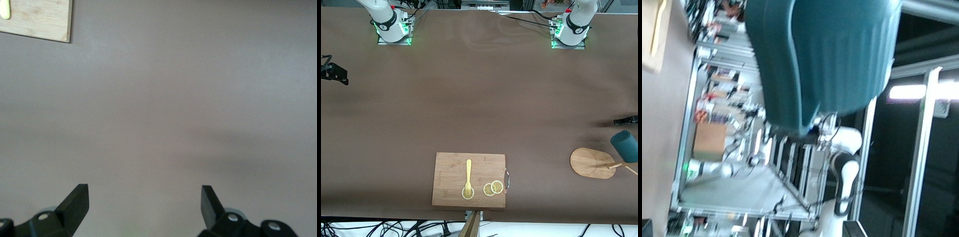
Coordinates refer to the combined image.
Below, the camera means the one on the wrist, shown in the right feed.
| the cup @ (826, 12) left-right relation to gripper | right |
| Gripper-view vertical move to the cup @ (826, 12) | up |
